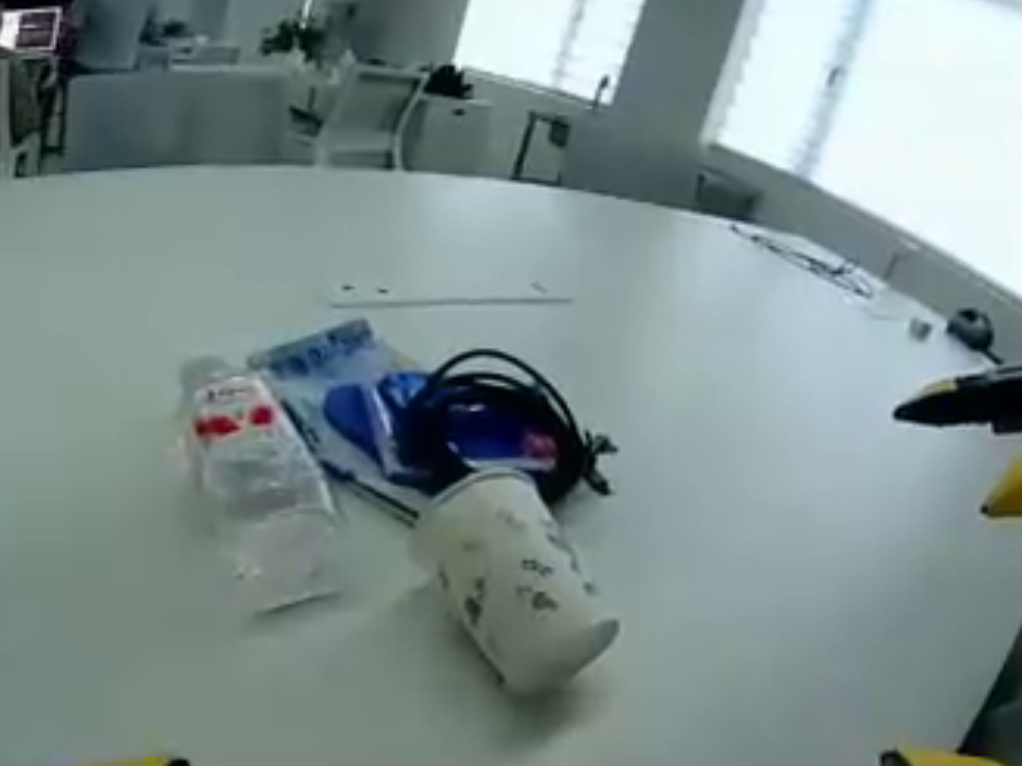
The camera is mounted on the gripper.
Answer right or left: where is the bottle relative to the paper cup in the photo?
left
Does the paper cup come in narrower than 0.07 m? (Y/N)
Y
